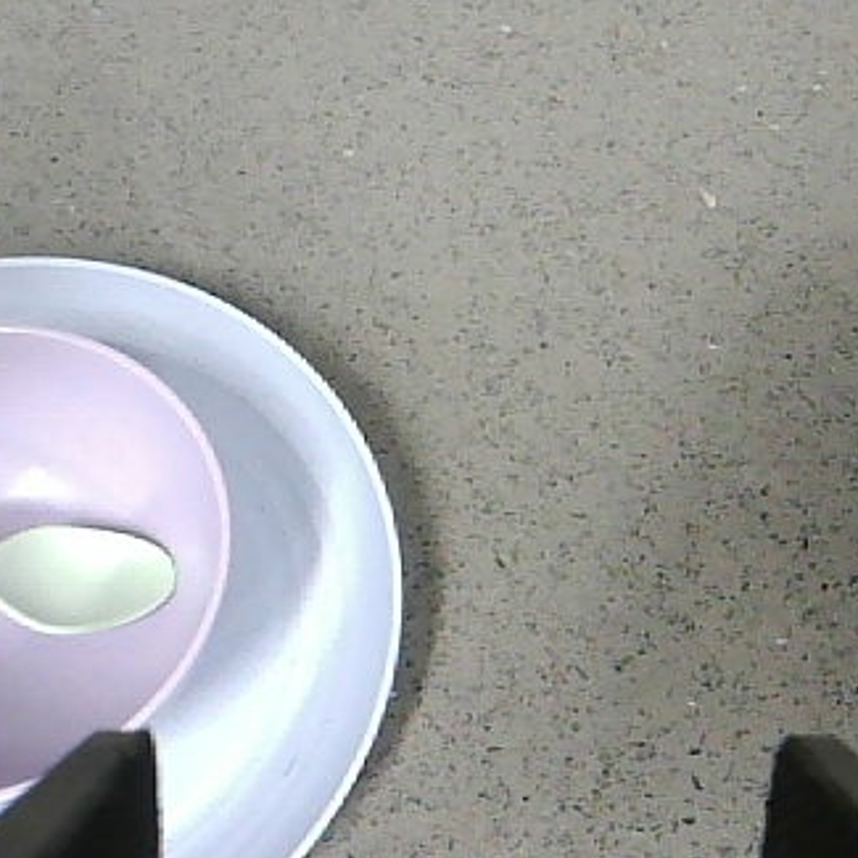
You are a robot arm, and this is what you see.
Query: Is the spoon less than 0.54 m from the gripper's fingertips?
(1) No
(2) Yes
Result: 2
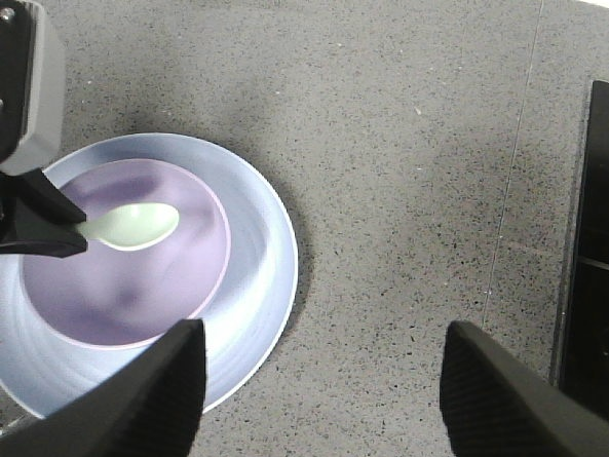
Query: Is the spoon less than 0.19 m from the gripper's fingertips?
(1) Yes
(2) No
Result: 2
